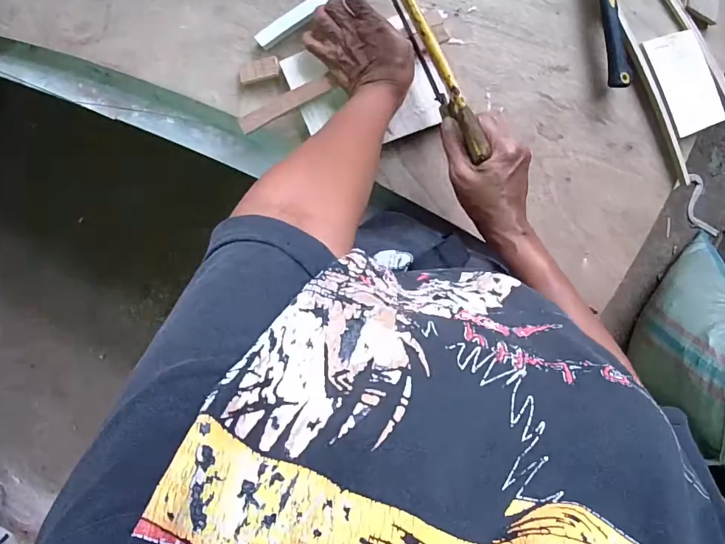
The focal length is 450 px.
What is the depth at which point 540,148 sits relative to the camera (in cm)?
47.4

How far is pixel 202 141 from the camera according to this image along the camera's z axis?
508 mm

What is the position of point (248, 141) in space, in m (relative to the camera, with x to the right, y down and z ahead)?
(-0.133, -0.155, 0.506)

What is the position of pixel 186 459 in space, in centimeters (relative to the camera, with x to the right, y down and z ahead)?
(-5.6, 5.6, 12.4)

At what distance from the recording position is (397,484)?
0.459 feet

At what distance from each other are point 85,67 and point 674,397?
4.722 feet

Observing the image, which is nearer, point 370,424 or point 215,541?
point 215,541

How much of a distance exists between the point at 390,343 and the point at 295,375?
0.127 ft

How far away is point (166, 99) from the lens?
19.59 inches

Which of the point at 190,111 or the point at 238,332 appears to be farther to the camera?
the point at 190,111

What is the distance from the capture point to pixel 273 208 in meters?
0.24

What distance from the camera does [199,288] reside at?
19.9 centimetres

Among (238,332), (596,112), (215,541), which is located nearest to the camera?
(215,541)

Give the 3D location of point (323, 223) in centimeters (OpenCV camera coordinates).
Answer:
(-2.2, -2.7, 25.1)

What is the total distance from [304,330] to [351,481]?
6.7 centimetres

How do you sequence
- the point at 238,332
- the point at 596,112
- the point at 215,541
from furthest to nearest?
1. the point at 596,112
2. the point at 238,332
3. the point at 215,541

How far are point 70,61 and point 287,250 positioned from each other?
0.53 m

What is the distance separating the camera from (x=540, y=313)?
0.27m

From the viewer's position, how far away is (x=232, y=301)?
186mm

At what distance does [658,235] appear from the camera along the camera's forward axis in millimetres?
1266

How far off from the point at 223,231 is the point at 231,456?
127mm

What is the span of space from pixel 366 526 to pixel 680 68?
60.1 cm
